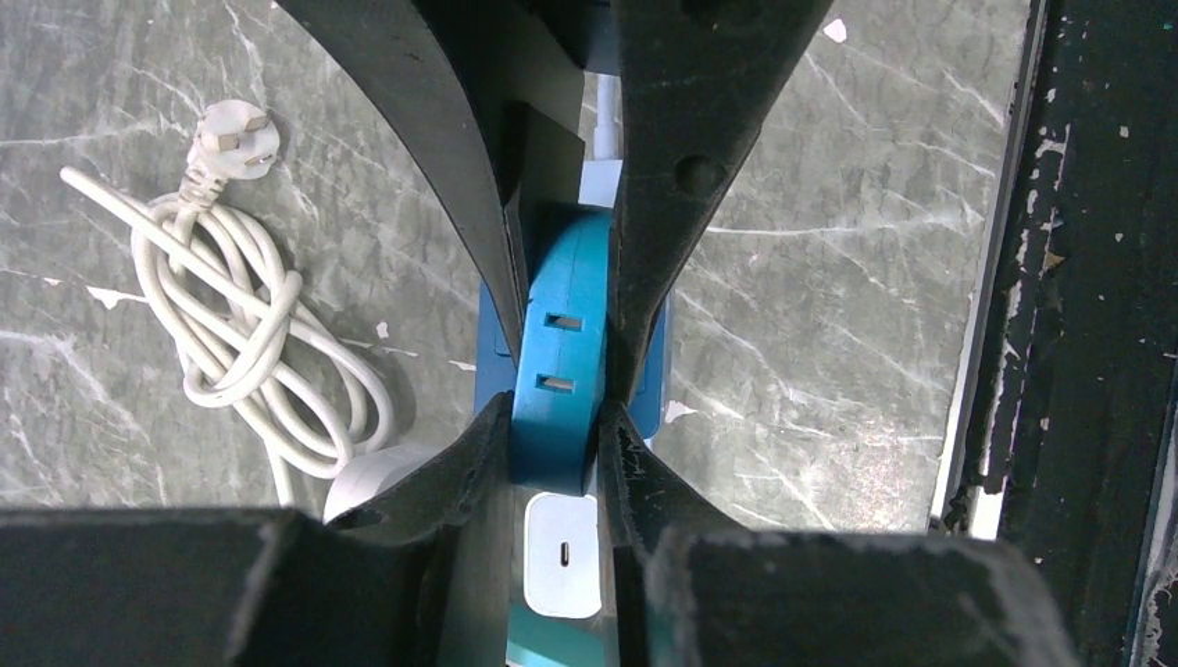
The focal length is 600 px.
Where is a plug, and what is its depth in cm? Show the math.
Pixel: (235, 142)
Endpoints: (225, 177), (248, 103)
Size in the image = √((248 - 225)² + (177 - 103)²) = 77 px
True size ≈ 3.5 cm
Distance from the camera = focal length × true size / size in the image = 600 × 3.5 / 77 = 27.3 cm
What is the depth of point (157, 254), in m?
0.283
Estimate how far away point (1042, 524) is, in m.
0.236
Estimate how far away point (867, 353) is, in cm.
25.1
